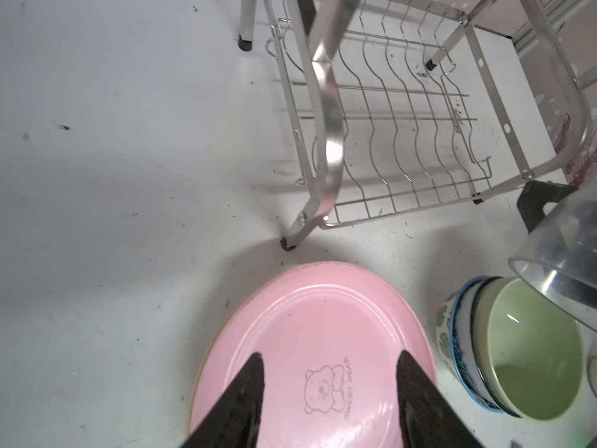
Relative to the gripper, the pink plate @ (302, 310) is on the left.
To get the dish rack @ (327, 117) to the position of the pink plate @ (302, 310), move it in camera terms 23 mm to the left, 125 mm down and 88 mm forward.
